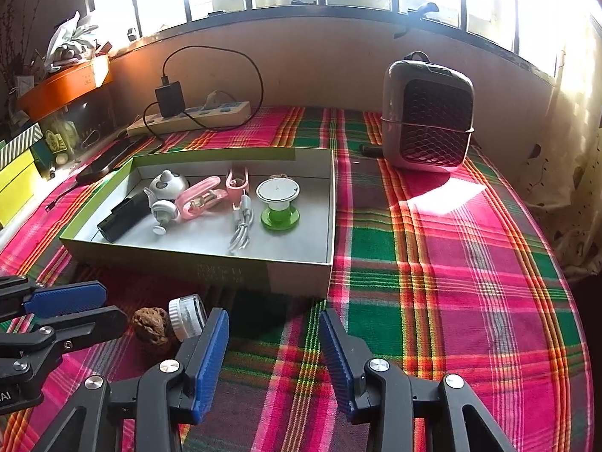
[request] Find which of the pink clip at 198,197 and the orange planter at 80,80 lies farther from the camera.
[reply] the orange planter
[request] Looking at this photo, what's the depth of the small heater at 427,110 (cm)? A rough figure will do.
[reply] 21 cm
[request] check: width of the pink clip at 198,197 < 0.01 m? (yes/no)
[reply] no
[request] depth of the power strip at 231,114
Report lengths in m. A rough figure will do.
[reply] 0.40 m
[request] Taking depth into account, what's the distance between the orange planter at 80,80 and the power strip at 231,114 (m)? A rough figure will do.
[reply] 0.37 m
